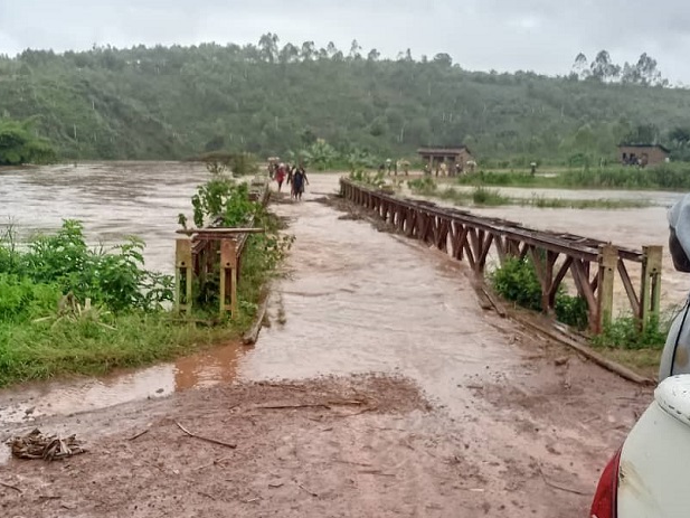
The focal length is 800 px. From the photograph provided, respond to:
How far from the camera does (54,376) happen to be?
6718 mm

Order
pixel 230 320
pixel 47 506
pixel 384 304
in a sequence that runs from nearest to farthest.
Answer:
pixel 47 506 < pixel 230 320 < pixel 384 304

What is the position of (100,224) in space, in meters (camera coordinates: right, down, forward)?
(-6.96, -0.99, 22.28)

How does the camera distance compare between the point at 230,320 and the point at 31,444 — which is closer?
the point at 31,444

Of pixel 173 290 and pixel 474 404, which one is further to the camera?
pixel 173 290

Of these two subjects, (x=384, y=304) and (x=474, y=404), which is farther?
(x=384, y=304)

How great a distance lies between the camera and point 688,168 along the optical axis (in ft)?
177

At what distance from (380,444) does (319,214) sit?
72.0 ft

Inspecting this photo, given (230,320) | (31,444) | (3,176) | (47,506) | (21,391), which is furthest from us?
(3,176)

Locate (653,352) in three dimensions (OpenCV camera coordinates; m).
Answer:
(3.09, 0.94, 8.15)

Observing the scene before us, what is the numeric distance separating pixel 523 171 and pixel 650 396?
5528 cm

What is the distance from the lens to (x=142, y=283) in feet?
31.4

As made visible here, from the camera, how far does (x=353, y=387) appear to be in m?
6.85

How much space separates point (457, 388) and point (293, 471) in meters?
2.53

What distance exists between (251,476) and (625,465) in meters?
3.04

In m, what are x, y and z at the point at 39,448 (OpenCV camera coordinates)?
(-1.94, 1.20, 4.97)

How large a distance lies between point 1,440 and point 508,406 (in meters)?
3.83

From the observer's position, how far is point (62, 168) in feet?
195

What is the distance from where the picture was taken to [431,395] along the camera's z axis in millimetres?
6772

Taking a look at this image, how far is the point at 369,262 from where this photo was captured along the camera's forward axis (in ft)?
50.6

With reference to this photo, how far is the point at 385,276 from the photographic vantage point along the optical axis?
44.7ft

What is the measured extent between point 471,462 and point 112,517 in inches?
90.3

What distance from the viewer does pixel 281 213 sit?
27127 millimetres
